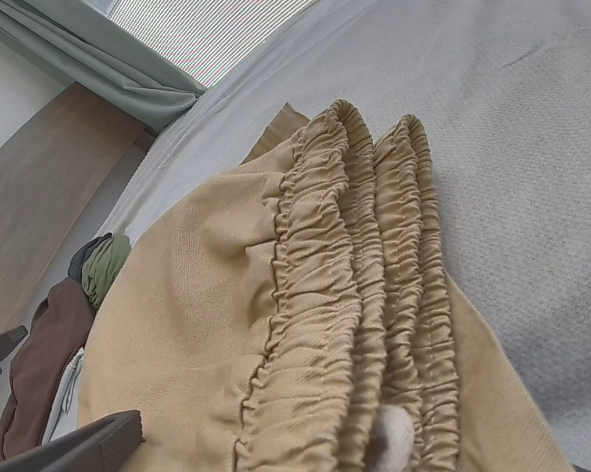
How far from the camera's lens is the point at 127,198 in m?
0.753

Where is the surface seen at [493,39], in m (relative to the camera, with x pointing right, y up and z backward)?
(0.110, 0.111, -0.135)

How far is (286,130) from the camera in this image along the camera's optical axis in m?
0.200

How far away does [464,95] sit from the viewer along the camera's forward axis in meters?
0.127

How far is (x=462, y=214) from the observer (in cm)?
9.5

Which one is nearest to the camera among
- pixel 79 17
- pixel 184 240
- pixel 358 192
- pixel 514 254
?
pixel 514 254

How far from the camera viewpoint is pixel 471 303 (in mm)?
75

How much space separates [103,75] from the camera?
3.268 ft

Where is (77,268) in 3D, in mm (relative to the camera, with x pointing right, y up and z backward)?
(-383, -50, -451)

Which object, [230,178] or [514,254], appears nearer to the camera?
[514,254]

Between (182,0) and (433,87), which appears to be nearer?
(433,87)

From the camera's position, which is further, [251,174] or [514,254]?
[251,174]

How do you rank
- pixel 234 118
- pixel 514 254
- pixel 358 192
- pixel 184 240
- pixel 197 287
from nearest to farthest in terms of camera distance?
pixel 514 254
pixel 358 192
pixel 197 287
pixel 184 240
pixel 234 118

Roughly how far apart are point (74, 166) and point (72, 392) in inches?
38.54

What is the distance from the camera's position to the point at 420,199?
97 millimetres

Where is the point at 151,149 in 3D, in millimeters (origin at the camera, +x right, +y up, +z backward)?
(-566, 352, -1110)

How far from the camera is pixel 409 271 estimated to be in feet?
0.270

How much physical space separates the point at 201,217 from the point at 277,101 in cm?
22.1

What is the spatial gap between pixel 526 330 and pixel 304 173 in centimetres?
8.6

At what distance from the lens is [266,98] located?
0.365 metres

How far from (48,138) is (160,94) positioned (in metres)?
0.468

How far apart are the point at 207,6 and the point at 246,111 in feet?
2.976

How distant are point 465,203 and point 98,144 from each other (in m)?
1.337
